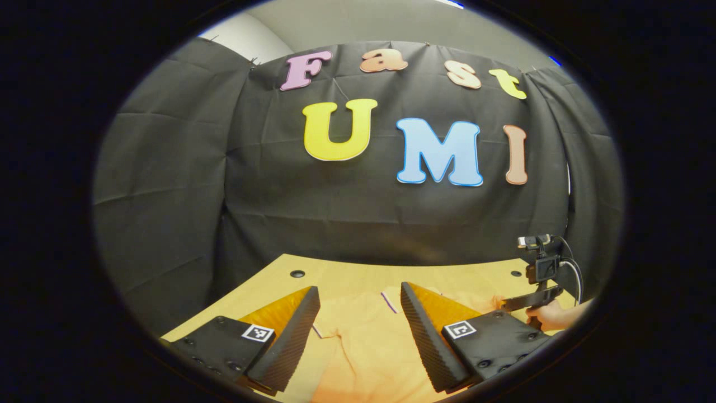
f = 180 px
In this image, the depth of the table at (335, 277) is roughly 59.3 centimetres.
The distance from the camera to pixel (297, 182) is 80.0 centimetres.
In this image, the depth of pixel (465, 177) is roughly 65.1 centimetres.
Measured from the camera, pixel (351, 148) is 76.2 centimetres away.
The distance of pixel (369, 263) from the table at (335, 277) is about 22.1 centimetres.
The scene depth at pixel (334, 143) is 77.5 centimetres.
Pixel (340, 272) appears at a camera distance of 63.6 centimetres.
Pixel (369, 263) is at a depth of 76.9 centimetres.
